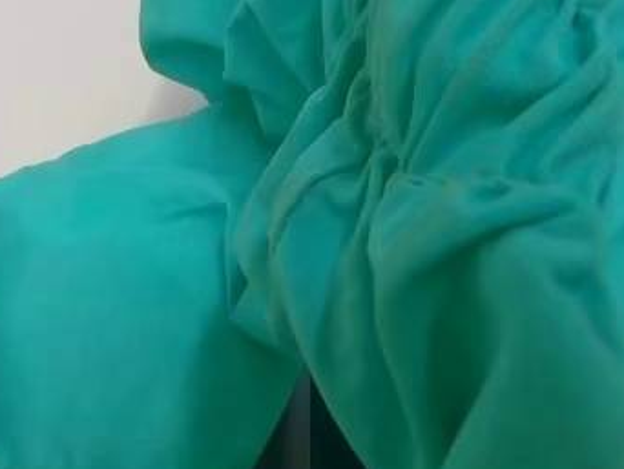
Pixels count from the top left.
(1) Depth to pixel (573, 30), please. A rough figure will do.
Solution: It's roughly 8 cm from the lens.
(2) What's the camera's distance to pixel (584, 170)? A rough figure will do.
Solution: Roughly 7 cm.
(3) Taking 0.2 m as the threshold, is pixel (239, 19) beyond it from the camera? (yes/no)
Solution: No.
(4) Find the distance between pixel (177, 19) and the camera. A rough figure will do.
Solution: Estimated at 15 cm.
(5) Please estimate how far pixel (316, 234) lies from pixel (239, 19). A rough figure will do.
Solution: Approximately 7 cm.
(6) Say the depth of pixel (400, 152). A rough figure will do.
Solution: Around 8 cm.
